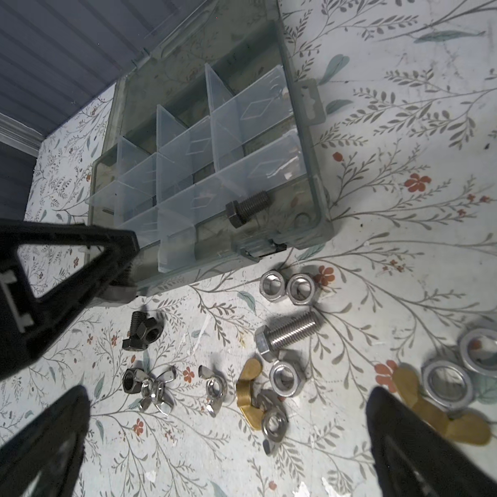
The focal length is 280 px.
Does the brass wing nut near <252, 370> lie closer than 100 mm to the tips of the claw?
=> no
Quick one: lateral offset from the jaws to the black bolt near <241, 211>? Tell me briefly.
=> Close to 15 mm right.
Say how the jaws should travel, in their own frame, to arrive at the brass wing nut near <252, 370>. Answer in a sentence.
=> Shift 22 mm right, 108 mm down and 103 mm forward.
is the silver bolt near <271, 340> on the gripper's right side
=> yes
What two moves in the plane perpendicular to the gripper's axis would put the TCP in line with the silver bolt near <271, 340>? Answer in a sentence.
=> To line the gripper up with the silver bolt near <271, 340> in its own frame, it should move 36 mm right and 76 mm down.
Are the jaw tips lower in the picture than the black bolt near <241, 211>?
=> Yes.
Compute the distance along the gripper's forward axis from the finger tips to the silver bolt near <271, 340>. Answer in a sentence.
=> I'd say 101 mm.
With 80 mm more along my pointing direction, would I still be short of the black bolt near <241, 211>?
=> yes
